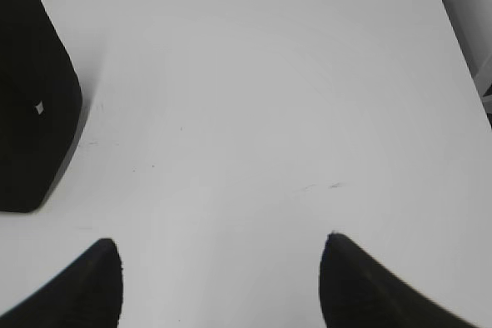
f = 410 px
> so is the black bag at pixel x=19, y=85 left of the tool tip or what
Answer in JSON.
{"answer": true}
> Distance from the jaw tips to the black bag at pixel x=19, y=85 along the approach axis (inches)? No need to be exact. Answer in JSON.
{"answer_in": 10}
